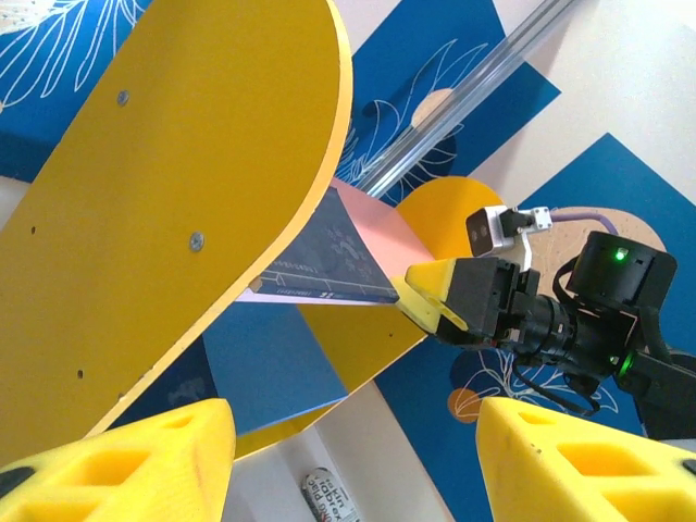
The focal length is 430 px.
(1) Say the depth of point [83, 47]. Reply in plain English.
Solution: That's 46.1 cm.
(2) For this image, determine the depth of point [447, 220]. Reply in plain English.
Solution: Approximately 67.8 cm.
(3) How far back from the lens is point [404, 66]? Reply in plain English.
Solution: It's roughly 71.3 cm from the lens.
(4) What is the true 3D distance from point [595, 456] to point [251, 60]? Reply in plain English.
Solution: ~23.3 cm
(5) how far behind point [595, 456], depth-wise, is point [212, 344]? Reply in plain English.
Solution: Point [212, 344] sits 49.1 cm further back.
